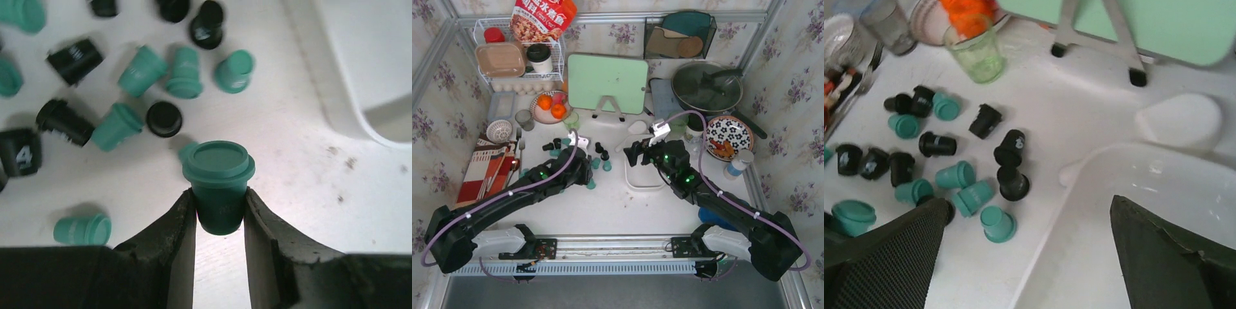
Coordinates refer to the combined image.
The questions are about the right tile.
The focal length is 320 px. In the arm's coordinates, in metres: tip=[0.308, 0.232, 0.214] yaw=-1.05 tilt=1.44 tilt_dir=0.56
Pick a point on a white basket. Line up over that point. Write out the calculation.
White basket: pixel (1194, 199)
Spot straight below the gripper: (1081, 291)
Offset right in the picture ≈ 0.125 m
Offset up in the picture ≈ 0.084 m
Picture right, in the arm's axes = (cos(yaw), sin(yaw)) = (cos(-1.05), sin(-1.05)) = (0.498, -0.867)
Picture up, in the arm's axes = (-sin(yaw), cos(yaw)) = (0.867, 0.498)
Move = offset right × picture right + offset up × picture up = 0.125 × (0.498, -0.867) + 0.084 × (0.867, 0.498) = (0.135, -0.067) m
New position = tip + move = (0.308, 0.232) + (0.135, -0.067) = (0.443, 0.165) m
Distance to move = √(0.135² + (-0.067)²) = 0.151 m
Already lined up (within 0.02 m)? 0.151 ≥ 0.02, so no
